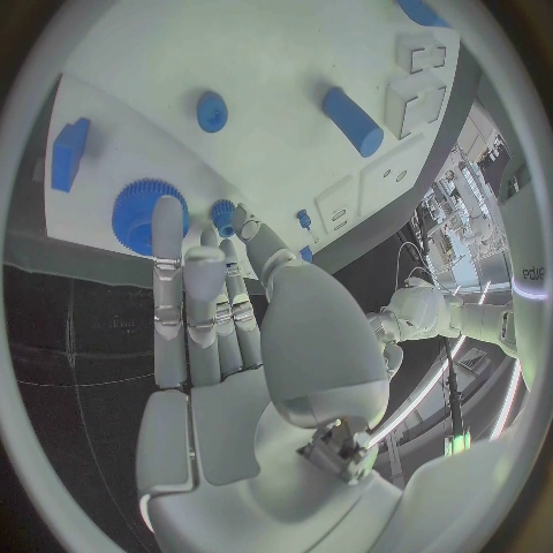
| d_depth(pixel (410, 241), pixel (277, 187)) | 17.8 inches |
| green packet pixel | not in frame |
